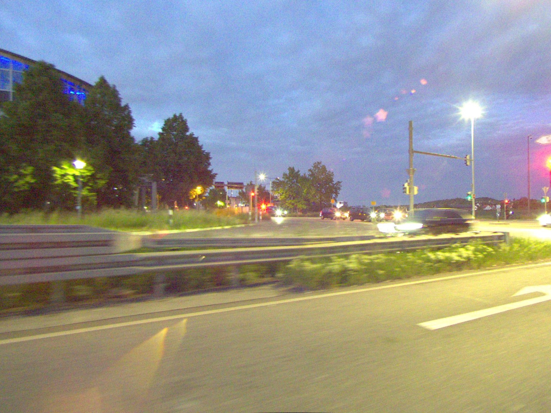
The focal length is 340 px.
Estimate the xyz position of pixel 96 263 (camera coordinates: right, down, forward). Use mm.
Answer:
(-2537, 778, 4986)

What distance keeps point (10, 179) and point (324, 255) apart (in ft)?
77.8

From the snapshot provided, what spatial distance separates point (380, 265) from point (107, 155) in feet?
89.3

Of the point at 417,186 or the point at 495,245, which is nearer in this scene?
the point at 495,245

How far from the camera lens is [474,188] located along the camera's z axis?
3445 centimetres

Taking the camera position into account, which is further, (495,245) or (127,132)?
(127,132)

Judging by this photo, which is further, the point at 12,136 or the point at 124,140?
the point at 124,140

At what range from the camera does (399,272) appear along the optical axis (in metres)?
7.23

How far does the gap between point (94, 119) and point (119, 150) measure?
3091mm

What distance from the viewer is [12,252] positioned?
449 cm

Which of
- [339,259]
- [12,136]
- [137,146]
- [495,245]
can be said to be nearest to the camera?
[339,259]

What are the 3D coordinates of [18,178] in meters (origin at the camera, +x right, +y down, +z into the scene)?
(-16.22, -1.73, 22.48)

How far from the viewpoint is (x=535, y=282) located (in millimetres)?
6715

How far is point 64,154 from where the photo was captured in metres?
24.4

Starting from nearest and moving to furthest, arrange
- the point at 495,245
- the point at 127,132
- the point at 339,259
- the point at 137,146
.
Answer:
the point at 339,259 < the point at 495,245 < the point at 137,146 < the point at 127,132

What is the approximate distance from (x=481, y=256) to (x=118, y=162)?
2766 centimetres

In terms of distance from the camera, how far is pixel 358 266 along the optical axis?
6.80 m

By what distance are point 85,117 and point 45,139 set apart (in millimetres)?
5323

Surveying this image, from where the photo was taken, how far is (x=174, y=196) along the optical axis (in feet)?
137

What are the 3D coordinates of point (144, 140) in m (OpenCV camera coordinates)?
(-12.76, -6.26, 34.19)

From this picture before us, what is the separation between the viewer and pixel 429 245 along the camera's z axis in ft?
28.3

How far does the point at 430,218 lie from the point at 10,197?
2563 centimetres

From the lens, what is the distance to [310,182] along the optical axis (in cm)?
7131
